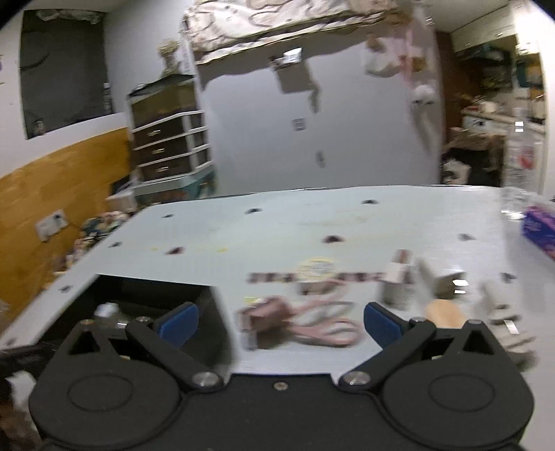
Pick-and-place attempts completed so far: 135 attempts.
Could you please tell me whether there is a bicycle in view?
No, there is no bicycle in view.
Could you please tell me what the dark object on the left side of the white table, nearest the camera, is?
An open black box
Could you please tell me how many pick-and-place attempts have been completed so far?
So far, 135 attempts have been completed.
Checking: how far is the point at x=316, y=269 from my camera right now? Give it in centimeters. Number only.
31.8
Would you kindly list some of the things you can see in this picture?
White table, gripper with blue tips, open-topped container, pink object, stack of drawers, small items
